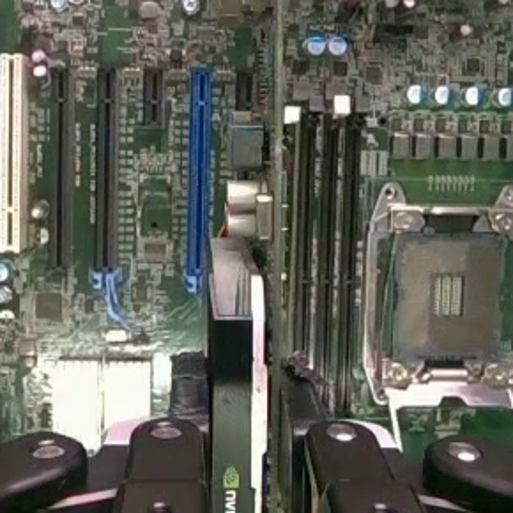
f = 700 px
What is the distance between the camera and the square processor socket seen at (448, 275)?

Roughly 32.0 centimeters.

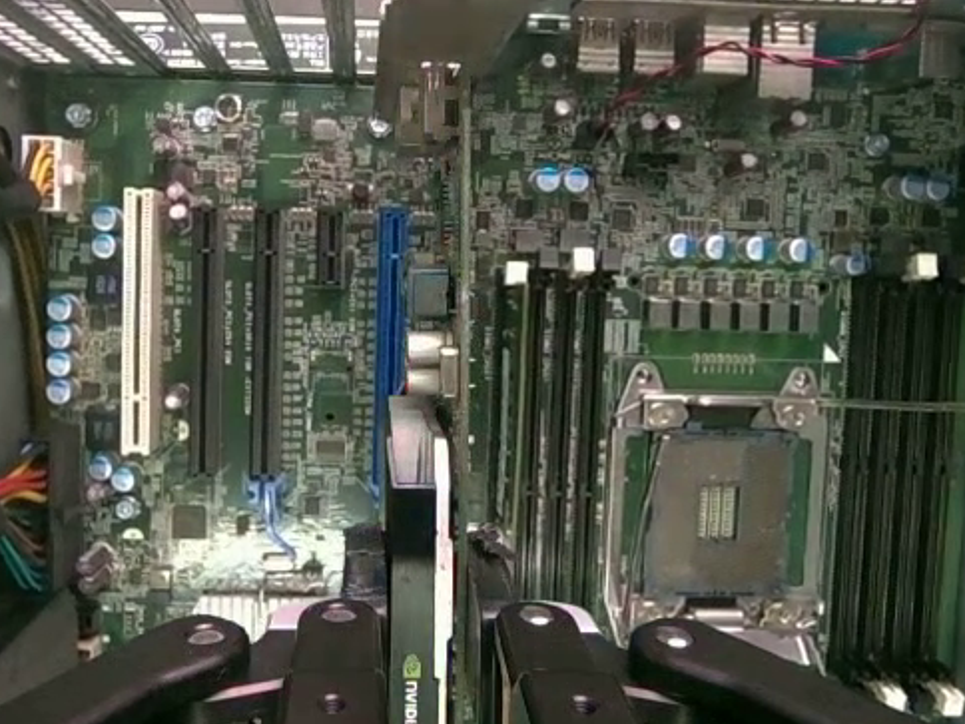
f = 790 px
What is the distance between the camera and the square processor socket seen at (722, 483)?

Roughly 27.1 centimeters.

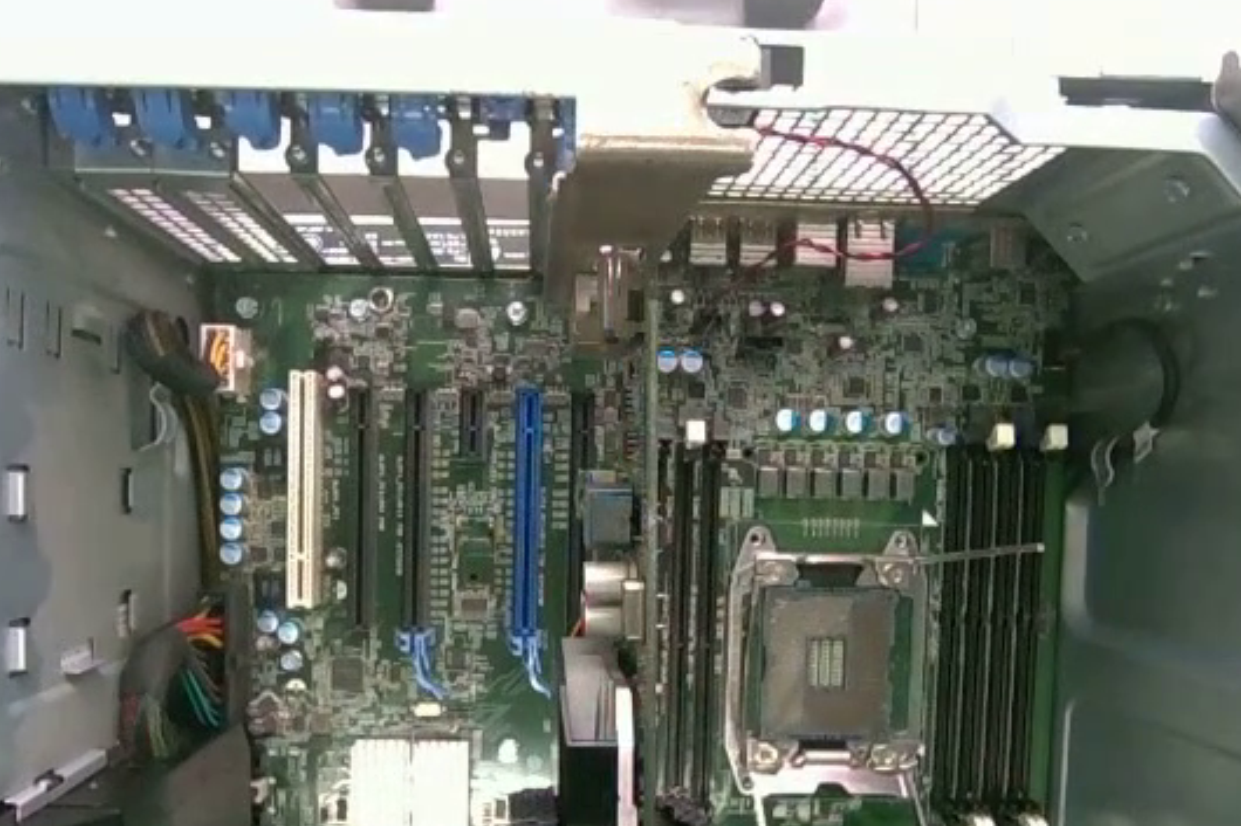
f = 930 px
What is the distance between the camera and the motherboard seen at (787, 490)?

Roughly 34.6 centimeters.

